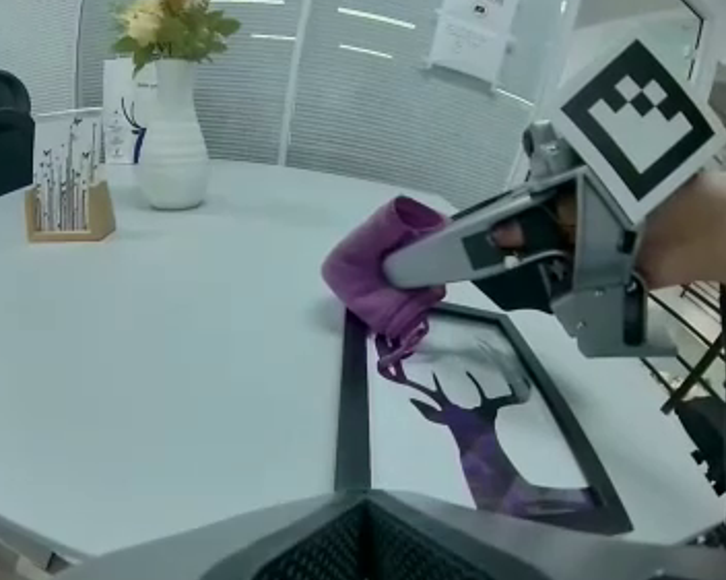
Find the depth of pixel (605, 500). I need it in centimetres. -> Somewhere near 11.8 centimetres.
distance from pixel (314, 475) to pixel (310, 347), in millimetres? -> ~91 millimetres
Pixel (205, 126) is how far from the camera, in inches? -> Its depth is about 49.3 inches.
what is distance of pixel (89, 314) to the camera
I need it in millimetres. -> The depth is 182 millimetres.
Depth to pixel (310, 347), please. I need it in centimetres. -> I'd estimate 20.0 centimetres.
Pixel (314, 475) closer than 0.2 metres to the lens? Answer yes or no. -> yes
